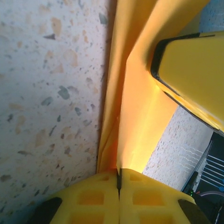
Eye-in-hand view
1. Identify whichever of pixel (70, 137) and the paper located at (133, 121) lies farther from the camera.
The paper located at (133, 121).
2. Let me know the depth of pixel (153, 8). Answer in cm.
6.7 cm.
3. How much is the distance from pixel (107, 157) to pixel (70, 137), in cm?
2.8 cm.
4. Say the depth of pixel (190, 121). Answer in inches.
8.6 in.
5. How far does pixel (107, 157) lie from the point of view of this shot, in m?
0.086 m.
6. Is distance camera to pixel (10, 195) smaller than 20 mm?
No.
